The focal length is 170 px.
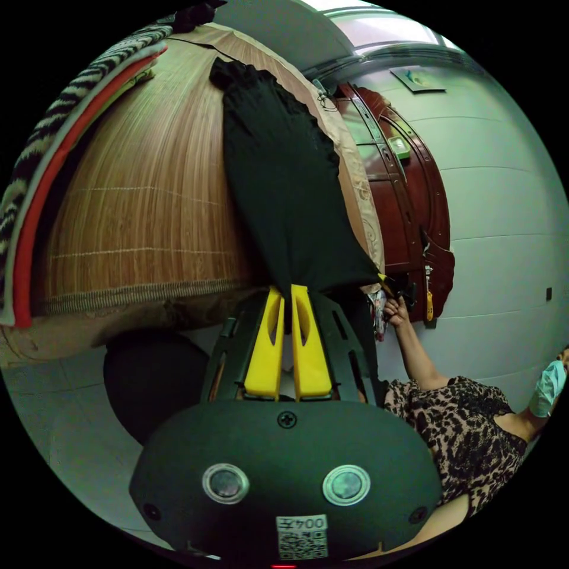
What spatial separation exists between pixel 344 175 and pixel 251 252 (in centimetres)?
86.8

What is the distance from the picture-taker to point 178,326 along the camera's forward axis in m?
0.19

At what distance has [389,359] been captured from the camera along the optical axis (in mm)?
1264

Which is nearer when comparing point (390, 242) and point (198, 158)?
point (198, 158)

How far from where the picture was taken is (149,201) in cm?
13.0

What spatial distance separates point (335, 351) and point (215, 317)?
20.2 centimetres

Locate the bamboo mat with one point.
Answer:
(136, 201)

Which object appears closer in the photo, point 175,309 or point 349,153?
point 175,309

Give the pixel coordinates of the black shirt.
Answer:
[284, 184]

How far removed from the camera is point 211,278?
0.19 meters

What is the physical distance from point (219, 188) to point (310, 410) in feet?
0.88

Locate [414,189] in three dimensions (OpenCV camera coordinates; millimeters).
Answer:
(996, -790, 939)

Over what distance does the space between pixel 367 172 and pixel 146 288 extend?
1401 millimetres

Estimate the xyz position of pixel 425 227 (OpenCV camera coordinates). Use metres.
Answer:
(1.033, -0.468, 0.941)

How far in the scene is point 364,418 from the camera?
0.04 meters

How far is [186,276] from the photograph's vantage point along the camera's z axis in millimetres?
166

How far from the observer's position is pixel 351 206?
0.76 m

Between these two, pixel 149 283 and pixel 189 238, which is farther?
pixel 189 238

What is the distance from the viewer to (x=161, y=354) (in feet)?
0.48
